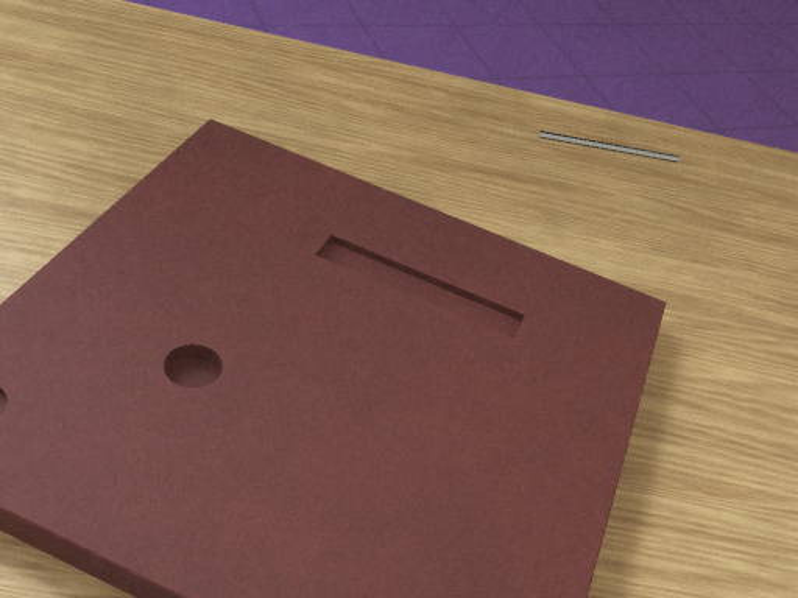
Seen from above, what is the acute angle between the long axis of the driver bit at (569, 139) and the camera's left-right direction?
1°

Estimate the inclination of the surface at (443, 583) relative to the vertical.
90°

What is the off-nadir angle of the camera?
47°

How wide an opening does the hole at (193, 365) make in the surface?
2 centimetres

